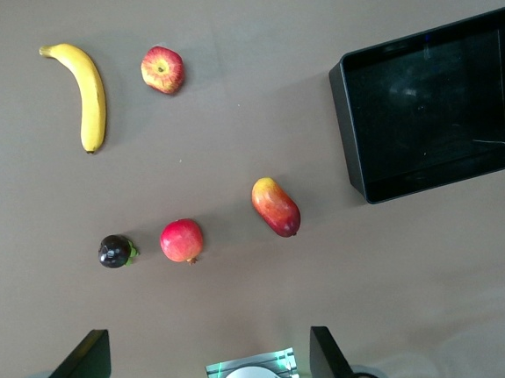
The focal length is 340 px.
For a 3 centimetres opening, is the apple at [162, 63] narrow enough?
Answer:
No.
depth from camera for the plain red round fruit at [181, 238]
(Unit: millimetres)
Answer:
608
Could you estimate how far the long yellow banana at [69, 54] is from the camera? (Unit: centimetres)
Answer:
56.2
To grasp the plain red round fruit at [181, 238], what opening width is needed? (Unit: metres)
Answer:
0.076
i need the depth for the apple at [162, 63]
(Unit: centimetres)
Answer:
54.0
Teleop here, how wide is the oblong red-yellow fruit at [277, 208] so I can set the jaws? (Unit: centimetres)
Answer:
6.2
